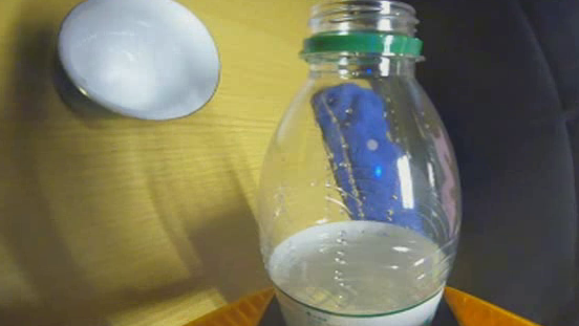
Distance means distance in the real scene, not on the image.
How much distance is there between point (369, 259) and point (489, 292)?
0.508 metres

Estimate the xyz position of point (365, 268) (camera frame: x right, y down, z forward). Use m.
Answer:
(0.021, 0.033, 0.090)

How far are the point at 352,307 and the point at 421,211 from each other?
0.127 ft

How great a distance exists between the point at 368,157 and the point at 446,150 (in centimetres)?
2.8

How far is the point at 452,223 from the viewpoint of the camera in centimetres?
9.4

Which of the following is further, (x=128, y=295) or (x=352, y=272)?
(x=128, y=295)

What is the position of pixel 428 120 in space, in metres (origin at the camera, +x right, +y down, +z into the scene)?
(0.039, -0.015, 0.091)

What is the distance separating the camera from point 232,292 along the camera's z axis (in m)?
0.191

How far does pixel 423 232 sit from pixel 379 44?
59 mm

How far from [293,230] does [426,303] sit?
52 mm

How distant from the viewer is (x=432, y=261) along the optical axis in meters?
0.091

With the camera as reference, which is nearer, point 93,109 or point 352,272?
point 352,272

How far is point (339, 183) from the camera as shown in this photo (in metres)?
0.088

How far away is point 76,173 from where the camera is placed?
0.146 m

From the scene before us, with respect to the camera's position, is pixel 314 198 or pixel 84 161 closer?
pixel 314 198

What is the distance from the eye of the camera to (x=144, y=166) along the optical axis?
7.04 inches

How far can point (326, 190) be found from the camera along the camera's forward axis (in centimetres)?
9.0

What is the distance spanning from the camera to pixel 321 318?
0.323ft

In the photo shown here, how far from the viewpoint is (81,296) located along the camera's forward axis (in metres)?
0.125

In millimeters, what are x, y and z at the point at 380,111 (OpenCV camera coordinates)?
(23, -16, 87)

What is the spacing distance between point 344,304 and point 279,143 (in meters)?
0.057
